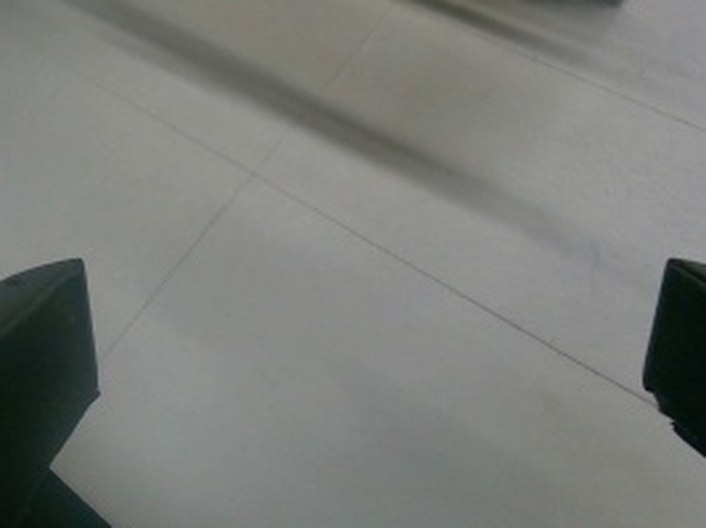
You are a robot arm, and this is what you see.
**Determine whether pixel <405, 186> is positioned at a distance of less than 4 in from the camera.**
no

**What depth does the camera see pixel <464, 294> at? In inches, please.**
about 7.0 in

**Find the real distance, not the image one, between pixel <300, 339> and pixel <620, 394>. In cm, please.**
about 9.1 cm

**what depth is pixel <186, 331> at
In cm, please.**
about 17.6 cm

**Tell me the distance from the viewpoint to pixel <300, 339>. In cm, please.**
about 17.3 cm

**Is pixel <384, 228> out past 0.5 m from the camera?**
no

